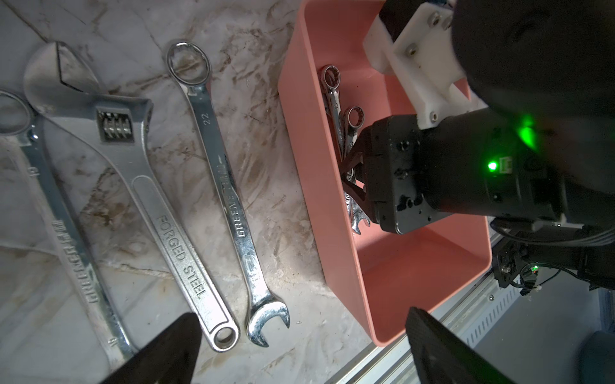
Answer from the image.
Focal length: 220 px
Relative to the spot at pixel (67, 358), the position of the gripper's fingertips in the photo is higher.
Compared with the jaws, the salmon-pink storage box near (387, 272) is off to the right.
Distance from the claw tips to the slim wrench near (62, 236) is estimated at 7.1 in.
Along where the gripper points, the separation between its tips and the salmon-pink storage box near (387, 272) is 4.7 in.
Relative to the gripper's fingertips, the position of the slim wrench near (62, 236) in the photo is higher.
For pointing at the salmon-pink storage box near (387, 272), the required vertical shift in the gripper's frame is down.
